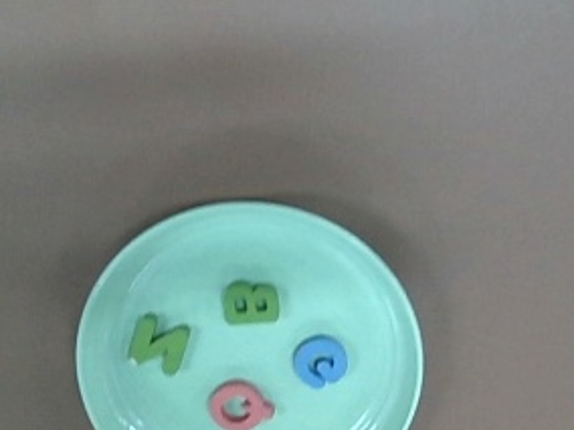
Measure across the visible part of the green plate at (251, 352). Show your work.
True span: about 19.6 cm
Edge pixels: (77, 360), (421, 360)
Apparent span = 421 - 77 = 344 px
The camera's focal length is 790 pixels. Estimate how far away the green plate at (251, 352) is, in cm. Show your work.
Distance from the camera = focal length * true span / apparent span = 790 * 19.6 / 344 = 45.0 cm
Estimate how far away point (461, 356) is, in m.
0.48
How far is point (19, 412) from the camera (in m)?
0.48
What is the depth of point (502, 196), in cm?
45.2
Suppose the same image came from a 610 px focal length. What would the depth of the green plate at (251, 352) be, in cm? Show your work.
Distance from the camera = focal length * true span / apparent span = 610 * 19.6 / 344 = 34.8 cm
